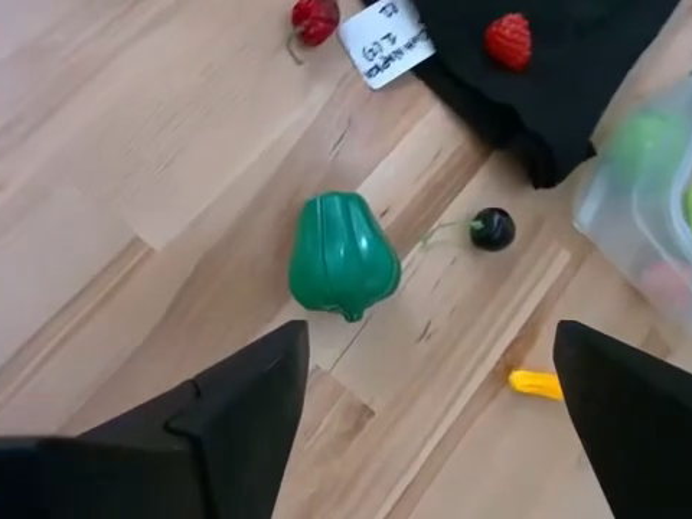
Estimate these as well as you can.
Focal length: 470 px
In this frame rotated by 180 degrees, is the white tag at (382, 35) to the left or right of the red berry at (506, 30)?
right

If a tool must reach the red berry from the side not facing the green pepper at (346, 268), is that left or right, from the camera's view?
right

